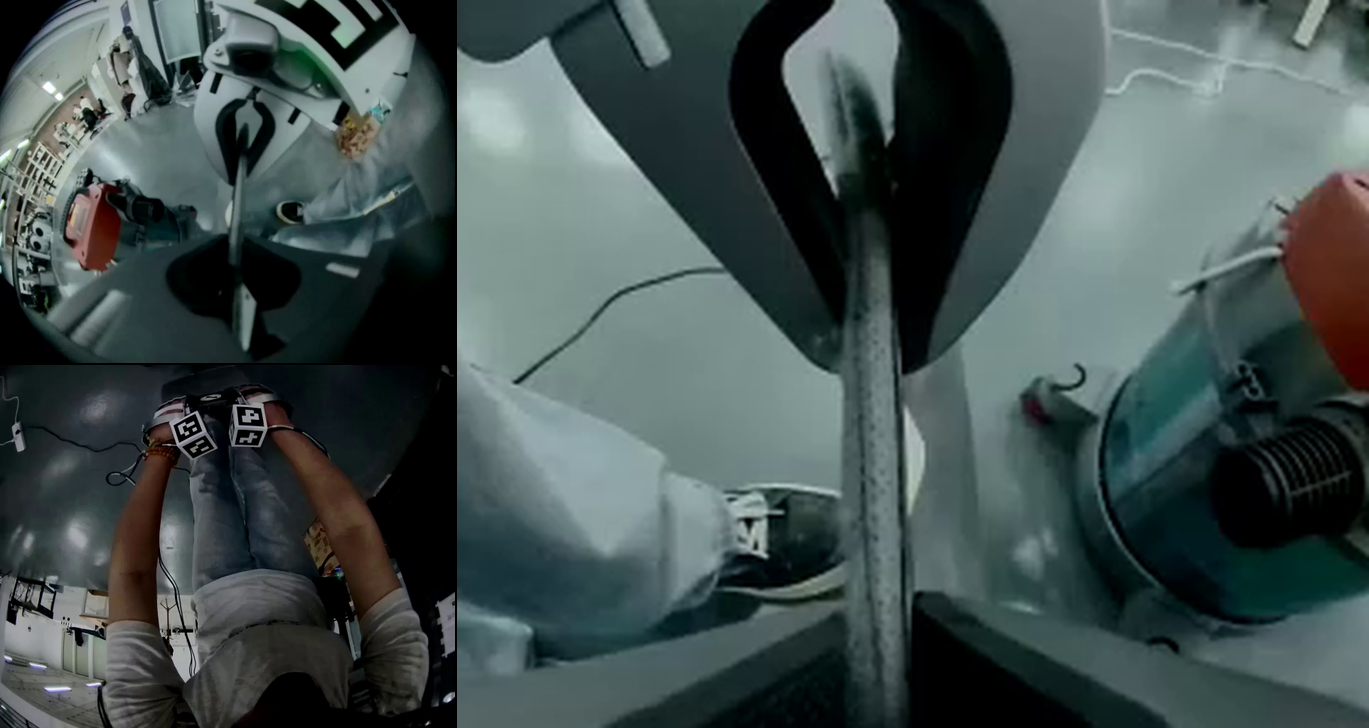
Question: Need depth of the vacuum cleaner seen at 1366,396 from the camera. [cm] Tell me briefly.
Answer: It's roughly 19.5 centimetres from the lens.

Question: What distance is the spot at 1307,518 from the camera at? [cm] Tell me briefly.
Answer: That's 18.0 centimetres.

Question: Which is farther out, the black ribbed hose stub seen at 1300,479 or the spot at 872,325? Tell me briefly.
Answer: That would be the black ribbed hose stub seen at 1300,479.

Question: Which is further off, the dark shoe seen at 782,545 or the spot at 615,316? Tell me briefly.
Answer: The spot at 615,316, I'd say.

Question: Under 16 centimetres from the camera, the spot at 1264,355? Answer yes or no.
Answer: No

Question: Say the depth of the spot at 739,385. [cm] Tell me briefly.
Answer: 61.8 centimetres.

